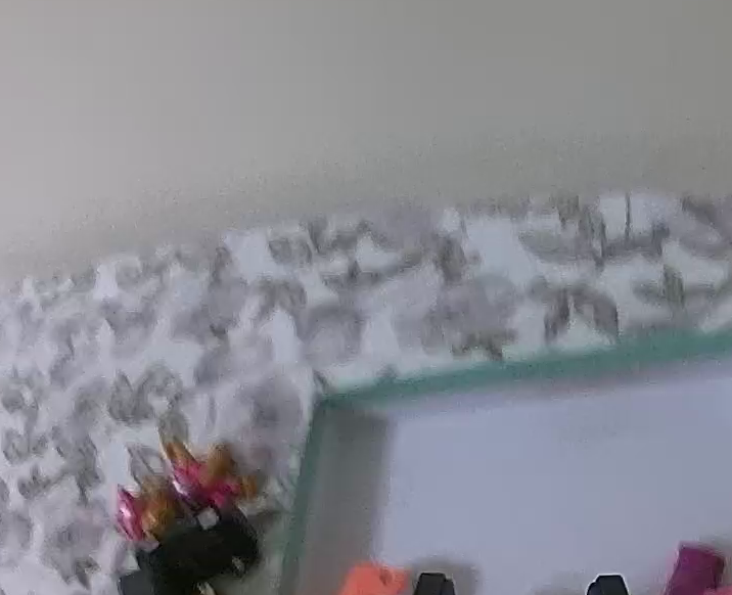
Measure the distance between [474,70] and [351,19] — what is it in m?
0.093

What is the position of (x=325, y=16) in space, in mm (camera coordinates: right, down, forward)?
(-37, -197, 412)

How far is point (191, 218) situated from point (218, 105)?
0.436ft

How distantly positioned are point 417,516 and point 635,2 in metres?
0.312

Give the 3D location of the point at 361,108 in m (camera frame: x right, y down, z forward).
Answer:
(-0.008, -0.138, 0.450)

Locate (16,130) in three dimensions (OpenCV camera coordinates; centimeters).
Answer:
(-39.4, -20.1, 60.9)

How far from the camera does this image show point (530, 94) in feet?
1.280

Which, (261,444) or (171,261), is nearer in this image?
(261,444)

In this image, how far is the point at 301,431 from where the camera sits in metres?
0.351

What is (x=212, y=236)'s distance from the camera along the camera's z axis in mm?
568

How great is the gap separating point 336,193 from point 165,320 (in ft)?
0.564

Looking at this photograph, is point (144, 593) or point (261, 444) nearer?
point (144, 593)

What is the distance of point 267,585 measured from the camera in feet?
0.951

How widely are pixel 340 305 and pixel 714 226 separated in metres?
0.241

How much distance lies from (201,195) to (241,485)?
0.321 m

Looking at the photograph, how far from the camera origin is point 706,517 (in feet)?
0.716

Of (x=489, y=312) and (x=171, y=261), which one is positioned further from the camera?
(x=171, y=261)

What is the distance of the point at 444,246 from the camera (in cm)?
41.6

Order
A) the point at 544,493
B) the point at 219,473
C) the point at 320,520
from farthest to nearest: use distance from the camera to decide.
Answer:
the point at 219,473 > the point at 320,520 > the point at 544,493

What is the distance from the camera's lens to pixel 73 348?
21.83 inches

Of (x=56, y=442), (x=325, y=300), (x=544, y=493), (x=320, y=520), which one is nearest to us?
(x=544, y=493)

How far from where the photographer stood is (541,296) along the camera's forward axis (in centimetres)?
35.0

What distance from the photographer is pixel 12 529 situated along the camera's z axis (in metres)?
0.417
